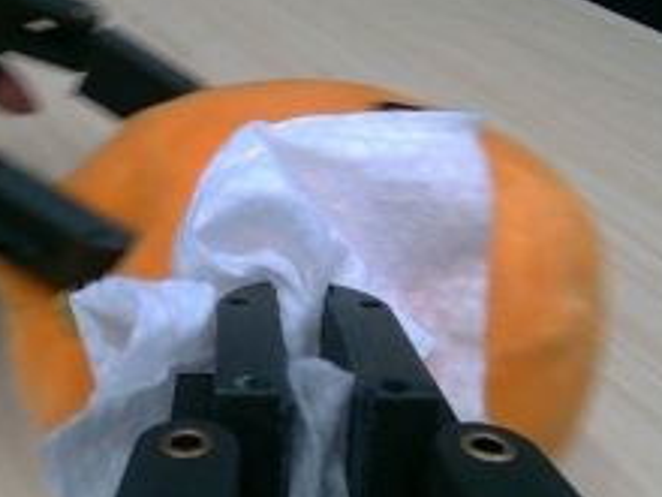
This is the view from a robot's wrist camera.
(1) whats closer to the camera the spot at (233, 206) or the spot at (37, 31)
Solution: the spot at (233, 206)
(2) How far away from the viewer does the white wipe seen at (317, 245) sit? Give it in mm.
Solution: 110 millimetres
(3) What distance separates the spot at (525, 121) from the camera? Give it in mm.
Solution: 366 millimetres
